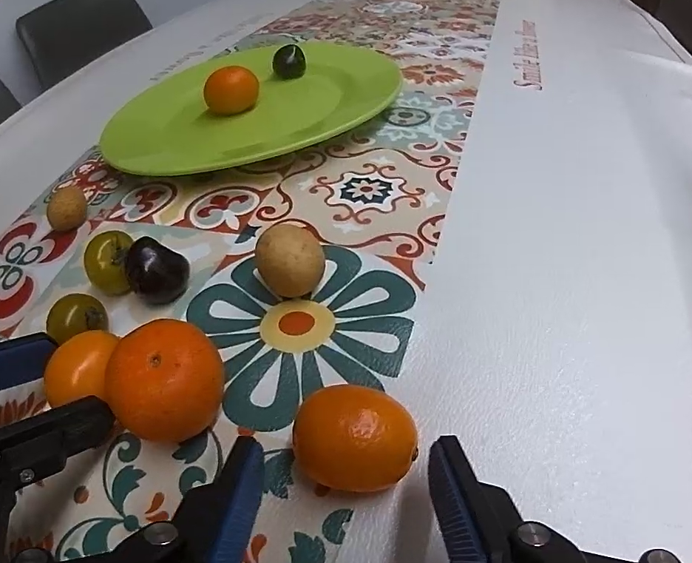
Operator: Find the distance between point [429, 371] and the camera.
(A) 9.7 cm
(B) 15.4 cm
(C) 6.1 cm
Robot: B
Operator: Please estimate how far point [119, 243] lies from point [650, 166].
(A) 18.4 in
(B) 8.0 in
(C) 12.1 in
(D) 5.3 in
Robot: C
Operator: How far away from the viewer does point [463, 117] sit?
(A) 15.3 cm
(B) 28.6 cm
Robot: B
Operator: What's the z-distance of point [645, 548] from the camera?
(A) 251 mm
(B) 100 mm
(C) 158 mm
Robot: B
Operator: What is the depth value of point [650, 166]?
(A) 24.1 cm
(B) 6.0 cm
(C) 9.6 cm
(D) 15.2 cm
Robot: A
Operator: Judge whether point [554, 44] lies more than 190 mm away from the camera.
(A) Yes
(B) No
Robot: A
